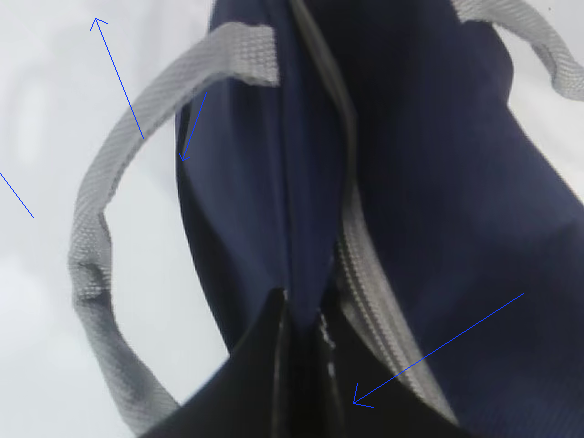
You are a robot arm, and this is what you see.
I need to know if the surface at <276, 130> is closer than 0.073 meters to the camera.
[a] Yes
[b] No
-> b
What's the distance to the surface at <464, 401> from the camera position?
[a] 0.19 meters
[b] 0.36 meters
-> a
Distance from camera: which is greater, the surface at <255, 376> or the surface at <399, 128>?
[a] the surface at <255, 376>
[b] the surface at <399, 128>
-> b
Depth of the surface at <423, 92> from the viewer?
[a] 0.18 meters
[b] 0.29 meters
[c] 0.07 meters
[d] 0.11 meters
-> a
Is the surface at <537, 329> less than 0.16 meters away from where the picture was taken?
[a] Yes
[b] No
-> b
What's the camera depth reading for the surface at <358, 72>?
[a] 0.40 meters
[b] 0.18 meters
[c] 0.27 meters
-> b
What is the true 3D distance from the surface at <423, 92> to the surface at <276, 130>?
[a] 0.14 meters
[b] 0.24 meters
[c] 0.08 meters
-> c
